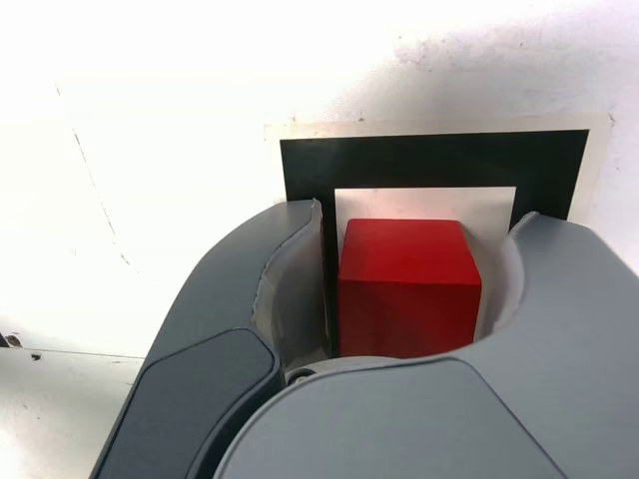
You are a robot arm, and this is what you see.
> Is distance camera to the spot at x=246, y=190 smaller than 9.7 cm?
no
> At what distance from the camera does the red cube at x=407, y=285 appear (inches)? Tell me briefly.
The red cube at x=407, y=285 is at a depth of 4.3 in.
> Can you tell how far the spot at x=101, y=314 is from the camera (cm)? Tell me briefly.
In camera coordinates, the spot at x=101, y=314 has a depth of 19.1 cm.
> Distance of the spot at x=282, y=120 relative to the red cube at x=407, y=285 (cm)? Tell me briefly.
distance from the red cube at x=407, y=285 to the spot at x=282, y=120 is roughly 6.9 cm
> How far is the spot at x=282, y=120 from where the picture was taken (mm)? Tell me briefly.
Looking through the camera, the spot at x=282, y=120 is about 132 mm away.
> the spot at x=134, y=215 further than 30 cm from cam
no
